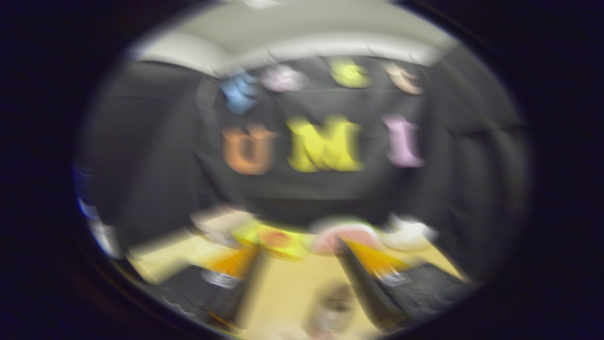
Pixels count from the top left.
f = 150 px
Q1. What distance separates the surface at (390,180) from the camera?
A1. 770 mm

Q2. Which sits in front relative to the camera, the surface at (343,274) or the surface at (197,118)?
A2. the surface at (343,274)

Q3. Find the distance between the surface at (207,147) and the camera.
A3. 966 mm

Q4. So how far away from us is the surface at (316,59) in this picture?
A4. 820 mm

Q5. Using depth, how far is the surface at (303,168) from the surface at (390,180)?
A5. 512 mm

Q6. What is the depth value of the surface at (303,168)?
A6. 873 mm

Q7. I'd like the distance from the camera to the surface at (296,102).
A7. 867 mm

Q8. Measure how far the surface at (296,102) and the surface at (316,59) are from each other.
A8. 479 mm

